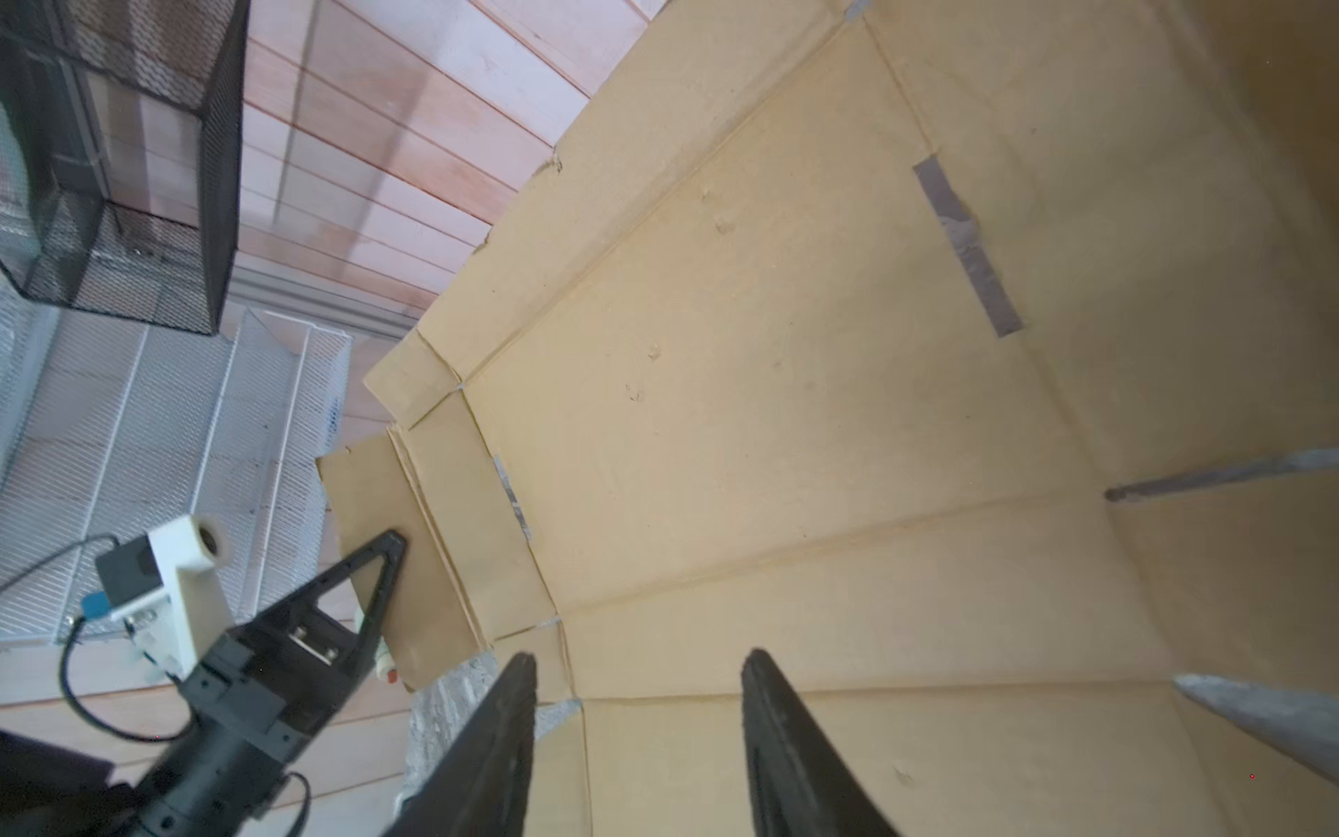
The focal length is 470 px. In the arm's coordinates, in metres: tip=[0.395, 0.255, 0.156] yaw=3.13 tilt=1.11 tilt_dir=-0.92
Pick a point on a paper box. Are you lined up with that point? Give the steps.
Paper box: at (797, 405)
Spot straight below the gripper: (915, 626)
Offset right in the image ≈ -0.019 m
Offset up in the image ≈ 0.082 m
Image right, in the arm's axes = (cos(yaw), sin(yaw)) = (cos(3.13), sin(3.13)) = (-1.000, 0.012)
Image up, in the arm's axes = (-sin(yaw), cos(yaw)) = (-0.012, -1.000)
Move = offset right × image right + offset up × image up = -0.019 × (-1.000, 0.012) + 0.082 × (-0.012, -1.000) = (0.018, -0.082) m
New position = tip + move = (0.395, 0.255) + (0.018, -0.082) = (0.413, 0.173) m
Distance to move = √(0.018² + (-0.082)²) = 0.084 m
Lined up (within 0.02 m)? 0.084 ≥ 0.02, so no
